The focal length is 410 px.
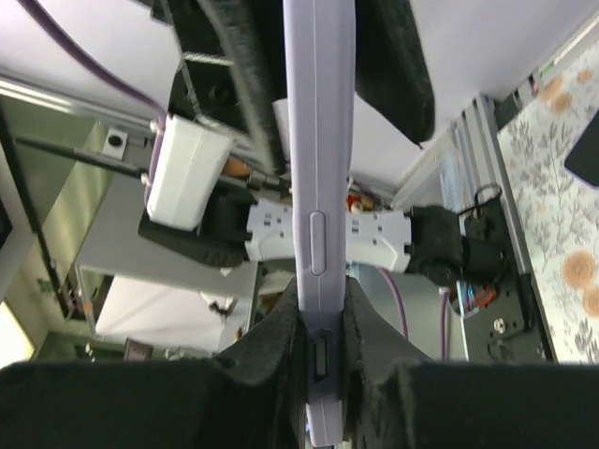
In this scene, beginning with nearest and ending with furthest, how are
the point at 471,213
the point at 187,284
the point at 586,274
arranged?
the point at 586,274, the point at 471,213, the point at 187,284

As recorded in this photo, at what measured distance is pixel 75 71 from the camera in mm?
710

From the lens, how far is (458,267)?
0.477 meters

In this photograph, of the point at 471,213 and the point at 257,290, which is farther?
the point at 257,290

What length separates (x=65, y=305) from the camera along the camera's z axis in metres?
4.331

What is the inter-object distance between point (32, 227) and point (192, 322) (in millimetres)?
2055

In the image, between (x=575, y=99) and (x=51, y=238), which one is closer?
(x=575, y=99)

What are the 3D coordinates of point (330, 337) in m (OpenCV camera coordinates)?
(0.007, 0.024, 0.085)

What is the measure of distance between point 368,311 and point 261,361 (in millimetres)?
37

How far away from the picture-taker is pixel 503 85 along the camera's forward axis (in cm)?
64.2

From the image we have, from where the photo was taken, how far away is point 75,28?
0.646 m

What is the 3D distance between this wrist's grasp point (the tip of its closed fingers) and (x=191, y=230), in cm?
34.4

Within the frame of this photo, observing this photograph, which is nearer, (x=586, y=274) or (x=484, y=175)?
(x=586, y=274)

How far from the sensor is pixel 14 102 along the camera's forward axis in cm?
288.4

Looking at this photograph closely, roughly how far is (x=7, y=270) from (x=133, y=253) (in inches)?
91.96

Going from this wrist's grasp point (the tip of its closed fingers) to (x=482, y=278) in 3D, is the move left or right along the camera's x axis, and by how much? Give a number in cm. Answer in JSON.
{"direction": "right", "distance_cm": 22.7}

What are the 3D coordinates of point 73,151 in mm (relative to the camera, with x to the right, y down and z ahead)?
(-363, -118, 676)

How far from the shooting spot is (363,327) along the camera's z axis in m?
0.089

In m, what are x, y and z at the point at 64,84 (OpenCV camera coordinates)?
(-0.410, -0.244, 0.734)

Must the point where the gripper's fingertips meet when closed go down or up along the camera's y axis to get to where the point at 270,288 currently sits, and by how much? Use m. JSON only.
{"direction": "down", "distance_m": 0.365}

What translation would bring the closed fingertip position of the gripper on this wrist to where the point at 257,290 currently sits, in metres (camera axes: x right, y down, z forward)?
(-0.245, 0.360, 2.194)

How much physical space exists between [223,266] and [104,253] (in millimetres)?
1895

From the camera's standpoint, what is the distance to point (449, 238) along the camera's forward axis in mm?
473

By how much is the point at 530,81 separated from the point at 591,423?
0.683 metres

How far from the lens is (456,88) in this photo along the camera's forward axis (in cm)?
66.7

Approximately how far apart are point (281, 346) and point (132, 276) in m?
2.233

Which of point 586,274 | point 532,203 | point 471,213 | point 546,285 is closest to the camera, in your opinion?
point 586,274
